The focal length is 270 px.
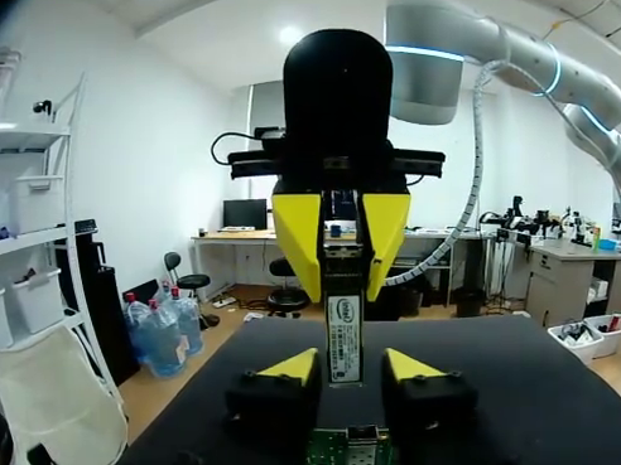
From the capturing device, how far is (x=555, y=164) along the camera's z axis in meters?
2.00

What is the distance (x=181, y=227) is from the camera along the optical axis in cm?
247.1

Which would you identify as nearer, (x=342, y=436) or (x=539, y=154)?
(x=342, y=436)

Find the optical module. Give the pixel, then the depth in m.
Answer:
(341,328), 0.115 m

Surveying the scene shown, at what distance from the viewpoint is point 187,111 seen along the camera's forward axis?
238.5 cm

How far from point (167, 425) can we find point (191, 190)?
2.69 meters

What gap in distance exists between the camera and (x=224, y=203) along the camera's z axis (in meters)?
3.22

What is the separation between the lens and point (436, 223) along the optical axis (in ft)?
8.66

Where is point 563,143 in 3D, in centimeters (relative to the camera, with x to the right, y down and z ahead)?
(290.8, -117.4, 192.8)

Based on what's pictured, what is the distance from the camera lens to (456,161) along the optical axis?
253.6 cm

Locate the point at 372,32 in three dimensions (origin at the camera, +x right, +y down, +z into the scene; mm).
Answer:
(459, -1780, 1798)

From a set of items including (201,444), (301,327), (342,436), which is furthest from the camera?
(301,327)

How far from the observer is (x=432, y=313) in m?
2.23

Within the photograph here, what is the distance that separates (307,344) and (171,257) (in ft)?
6.73

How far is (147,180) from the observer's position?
6.566 feet

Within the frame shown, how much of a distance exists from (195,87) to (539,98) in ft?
12.97

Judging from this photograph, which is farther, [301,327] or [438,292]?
[438,292]

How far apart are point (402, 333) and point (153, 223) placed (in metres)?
2.30

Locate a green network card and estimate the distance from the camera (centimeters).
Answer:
(347, 458), 10.3 centimeters
